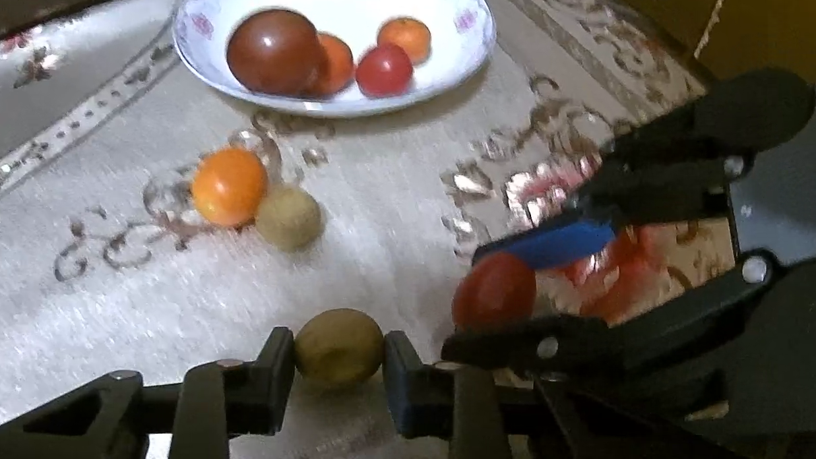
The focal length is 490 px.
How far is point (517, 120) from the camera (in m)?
0.249
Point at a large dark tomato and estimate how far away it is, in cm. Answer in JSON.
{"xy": [272, 51], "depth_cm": 19.5}
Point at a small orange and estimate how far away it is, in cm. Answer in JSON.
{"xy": [402, 37], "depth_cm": 24.7}
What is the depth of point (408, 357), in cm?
12.3
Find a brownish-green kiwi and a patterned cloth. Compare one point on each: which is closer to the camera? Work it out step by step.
Brownish-green kiwi: pixel (339, 346), depth ≈ 13.8 cm
Patterned cloth: pixel (5, 269), depth ≈ 19.0 cm
Depths: 13.8 < 19.0
Closer to the camera: brownish-green kiwi
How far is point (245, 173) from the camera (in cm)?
19.5
